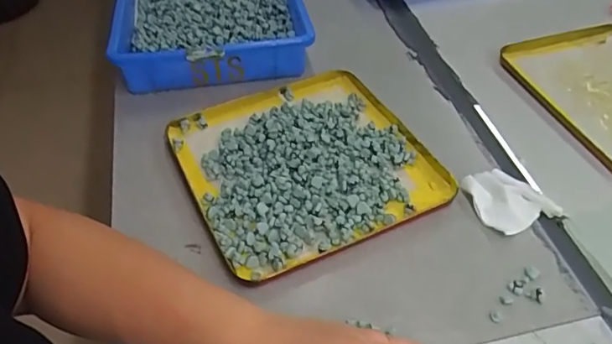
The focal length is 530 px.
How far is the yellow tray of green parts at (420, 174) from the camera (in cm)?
56.8
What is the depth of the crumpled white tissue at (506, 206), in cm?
53.0
